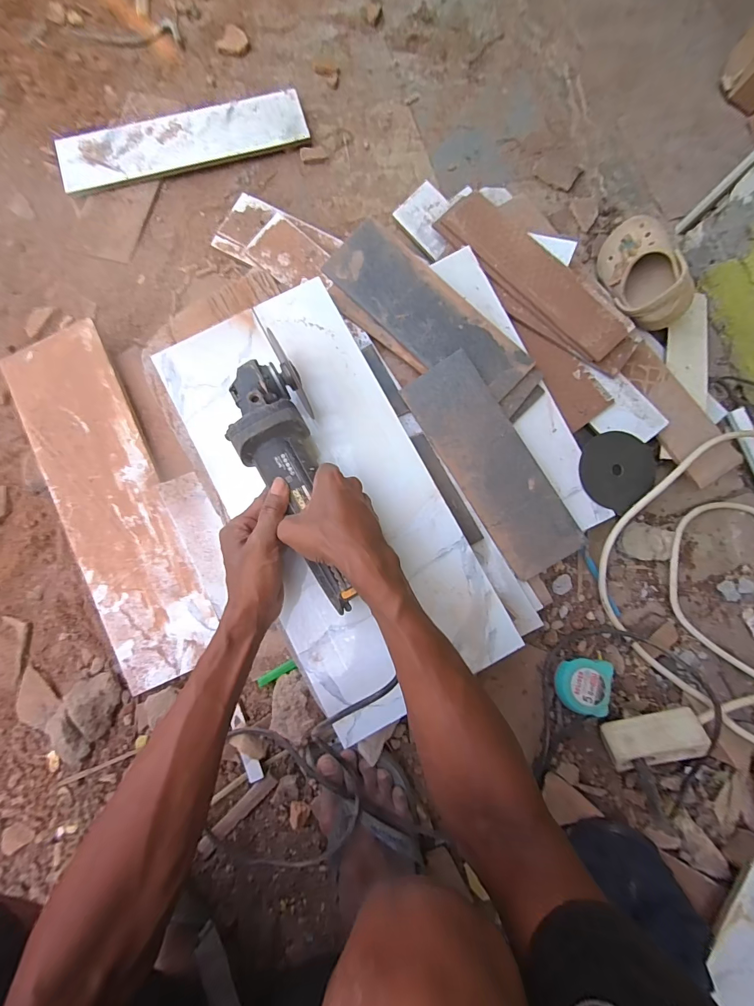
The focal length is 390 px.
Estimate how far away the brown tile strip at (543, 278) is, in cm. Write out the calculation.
Endpoints: (454, 203), (613, 352)
Physical span ~ 29.7 cm
Span in pixels = sqrt((613 - 454)**2 + (352 - 203)**2) = 218 px
Depth = focal length * physical span / span in pixels = 390 * 29.7 / 218 = 53.1 cm
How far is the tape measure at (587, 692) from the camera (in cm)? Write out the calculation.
Endpoints: (584, 657), (584, 717)
Physical span ~ 7.6 cm
Span in pixels = 717 - 657 = 60 px
Depth = focal length * physical span / span in pixels = 390 * 7.6 / 60 = 49.4 cm
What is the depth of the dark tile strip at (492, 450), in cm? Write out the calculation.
Endpoints: (428, 369), (556, 564)
Physical span ~ 29.9 cm
Span in pixels = sqrt((556 - 428)**2 + (564 - 369)**2) = 233 px
Depth = focal length * physical span / span in pixels = 390 * 29.9 / 233 = 50.0 cm
